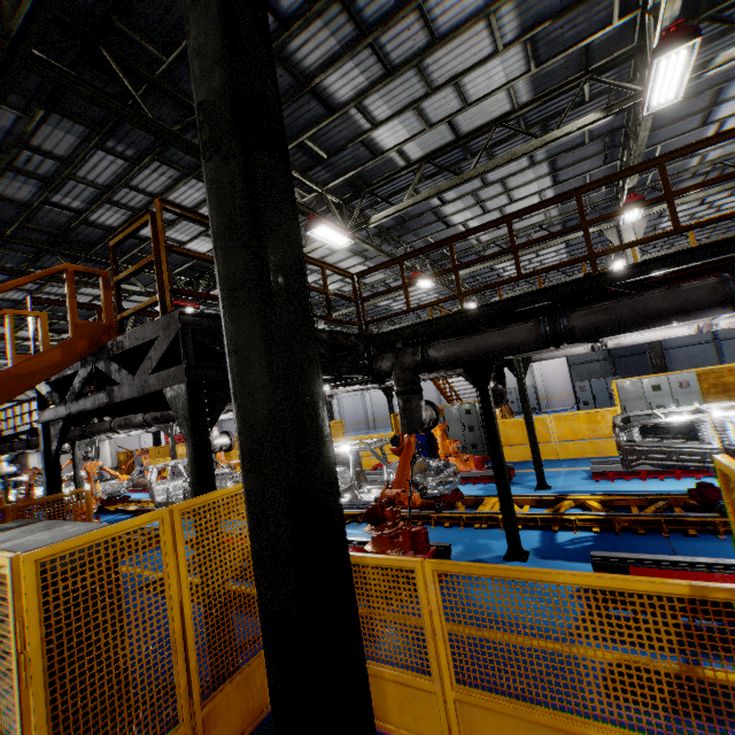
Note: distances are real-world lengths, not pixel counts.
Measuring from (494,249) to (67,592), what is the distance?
18.7 m

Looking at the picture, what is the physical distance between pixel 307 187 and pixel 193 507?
9.53 meters

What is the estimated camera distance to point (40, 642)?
240 cm

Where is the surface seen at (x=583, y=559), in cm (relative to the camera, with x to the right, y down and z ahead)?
(329, 293, 559)

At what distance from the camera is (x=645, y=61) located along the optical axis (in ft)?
23.4

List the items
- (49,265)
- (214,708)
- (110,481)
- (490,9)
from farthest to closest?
(110,481), (49,265), (490,9), (214,708)

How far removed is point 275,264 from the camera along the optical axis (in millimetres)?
2223

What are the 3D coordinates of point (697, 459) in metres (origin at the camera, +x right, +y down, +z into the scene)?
(5.08, 1.42, 5.65)

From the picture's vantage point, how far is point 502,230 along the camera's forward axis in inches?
616

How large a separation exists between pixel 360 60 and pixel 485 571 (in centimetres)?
841

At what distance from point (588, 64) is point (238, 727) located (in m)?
12.1

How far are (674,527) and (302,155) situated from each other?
423 inches

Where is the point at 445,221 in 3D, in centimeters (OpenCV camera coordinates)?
(294, -555, 1393)

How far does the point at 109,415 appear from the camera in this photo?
266 inches

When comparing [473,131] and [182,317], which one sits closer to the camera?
[182,317]

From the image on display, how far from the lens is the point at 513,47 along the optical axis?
712cm

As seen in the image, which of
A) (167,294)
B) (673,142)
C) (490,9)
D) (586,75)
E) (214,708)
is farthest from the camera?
(673,142)

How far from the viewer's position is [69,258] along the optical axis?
1223 cm

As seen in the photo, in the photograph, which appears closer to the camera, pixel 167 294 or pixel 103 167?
pixel 167 294

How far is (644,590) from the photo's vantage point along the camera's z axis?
7.57 ft

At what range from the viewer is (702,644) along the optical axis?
3.61m

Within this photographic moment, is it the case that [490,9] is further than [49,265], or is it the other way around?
[49,265]

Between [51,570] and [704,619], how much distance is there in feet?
20.1
